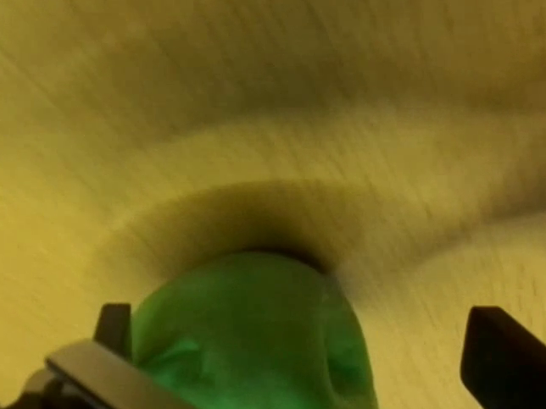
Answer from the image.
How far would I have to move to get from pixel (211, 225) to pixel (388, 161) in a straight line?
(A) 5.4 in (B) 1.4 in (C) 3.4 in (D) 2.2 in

D

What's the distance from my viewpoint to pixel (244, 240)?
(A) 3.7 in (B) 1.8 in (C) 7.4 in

C

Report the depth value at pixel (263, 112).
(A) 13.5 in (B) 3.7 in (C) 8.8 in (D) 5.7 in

D

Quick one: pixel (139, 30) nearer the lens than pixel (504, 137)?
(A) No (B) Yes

B

